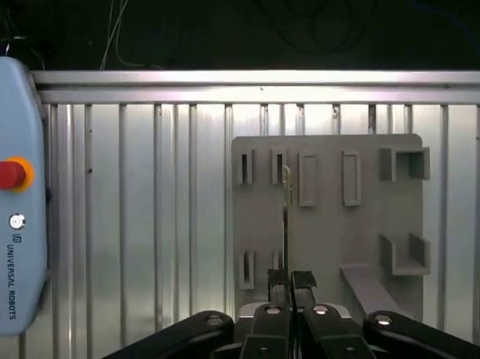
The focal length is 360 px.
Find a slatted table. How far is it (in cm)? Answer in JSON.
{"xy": [143, 198], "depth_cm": 40.0}
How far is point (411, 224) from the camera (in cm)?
38.6
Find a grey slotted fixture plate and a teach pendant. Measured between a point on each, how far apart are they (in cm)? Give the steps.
Grey slotted fixture plate: pixel (326, 225), depth ≈ 38.8 cm
Teach pendant: pixel (7, 198), depth ≈ 37.0 cm
Difference in the image plane ≈ 33.9 cm
Depth difference = 38.8 − 37.0 = 1.8 cm
Straight-line distance = √(difference in the image plane² + depth difference²) = √(33.9² + 1.8²) = 33.9 cm
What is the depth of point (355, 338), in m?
0.097
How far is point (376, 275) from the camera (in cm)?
38.8
